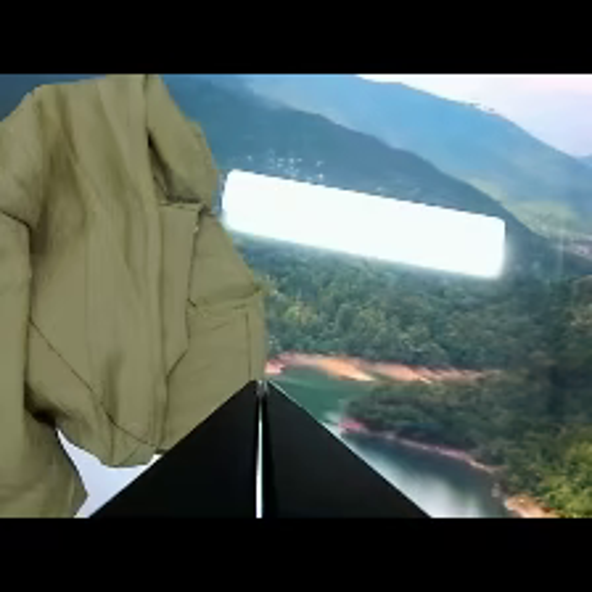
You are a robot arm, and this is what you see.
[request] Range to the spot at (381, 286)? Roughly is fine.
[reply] 44 centimetres
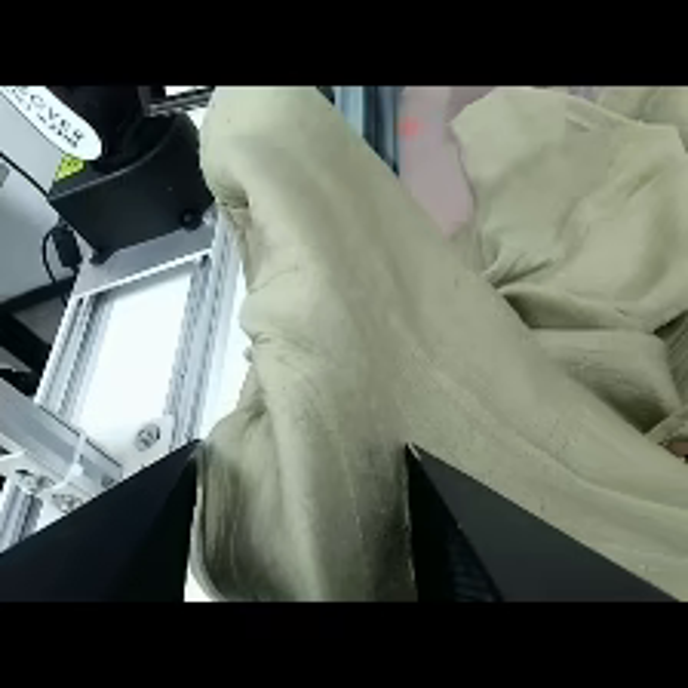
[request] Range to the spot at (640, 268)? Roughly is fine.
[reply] 40 centimetres
